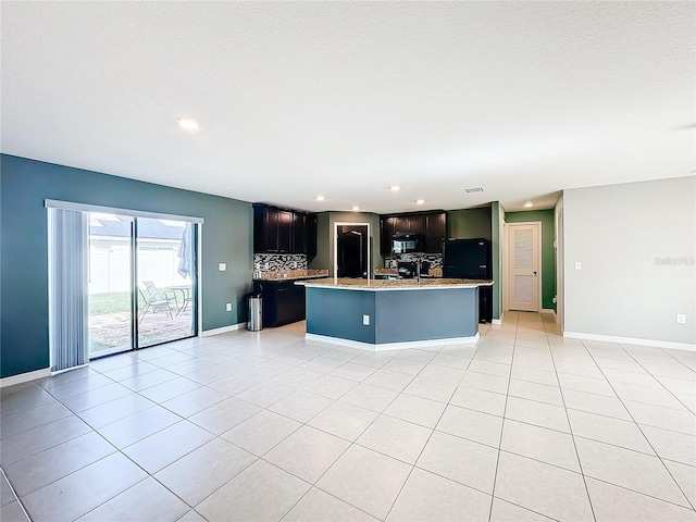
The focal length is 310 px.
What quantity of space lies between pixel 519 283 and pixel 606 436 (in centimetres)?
569

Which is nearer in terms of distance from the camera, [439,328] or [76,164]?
[76,164]

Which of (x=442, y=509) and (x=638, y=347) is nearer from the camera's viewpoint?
(x=442, y=509)

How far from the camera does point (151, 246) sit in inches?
181

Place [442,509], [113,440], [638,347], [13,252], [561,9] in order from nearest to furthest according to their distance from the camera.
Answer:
[561,9], [442,509], [113,440], [13,252], [638,347]

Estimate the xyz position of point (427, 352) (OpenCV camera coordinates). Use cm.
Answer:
(110, 127, 422)

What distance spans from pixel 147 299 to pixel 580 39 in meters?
5.50

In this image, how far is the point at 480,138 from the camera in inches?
109

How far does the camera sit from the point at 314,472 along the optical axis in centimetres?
187

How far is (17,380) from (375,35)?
15.3 feet

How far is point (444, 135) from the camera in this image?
2.70 m

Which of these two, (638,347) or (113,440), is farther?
(638,347)

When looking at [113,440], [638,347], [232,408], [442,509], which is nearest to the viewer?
[442,509]

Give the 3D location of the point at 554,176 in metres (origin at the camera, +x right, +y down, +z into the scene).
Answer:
(2.76, -1.13, 4.09)

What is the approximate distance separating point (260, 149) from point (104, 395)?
111 inches

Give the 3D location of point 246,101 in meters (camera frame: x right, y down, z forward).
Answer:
(-0.70, -1.10, 2.12)

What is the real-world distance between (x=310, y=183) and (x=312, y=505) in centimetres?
372

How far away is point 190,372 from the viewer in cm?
351

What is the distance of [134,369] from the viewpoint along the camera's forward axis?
143 inches

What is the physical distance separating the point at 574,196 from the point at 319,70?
15.7 ft

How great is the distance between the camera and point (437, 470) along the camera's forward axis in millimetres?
1883

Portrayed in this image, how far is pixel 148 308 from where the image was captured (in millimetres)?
4691

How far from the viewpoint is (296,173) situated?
3.92 metres
